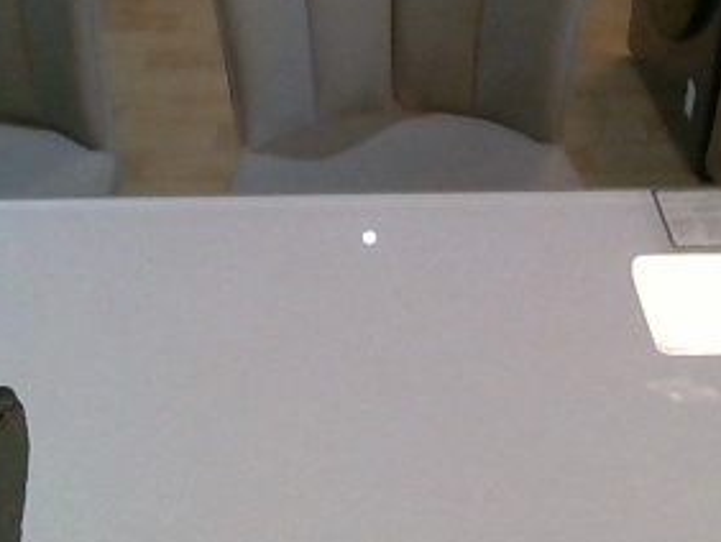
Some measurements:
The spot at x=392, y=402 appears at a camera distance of 61.1 cm.
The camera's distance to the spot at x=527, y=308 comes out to 67.9 cm.
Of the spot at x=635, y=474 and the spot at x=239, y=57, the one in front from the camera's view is the spot at x=635, y=474.
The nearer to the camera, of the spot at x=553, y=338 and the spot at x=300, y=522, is the spot at x=300, y=522.
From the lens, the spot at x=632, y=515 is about 54.1 cm away.
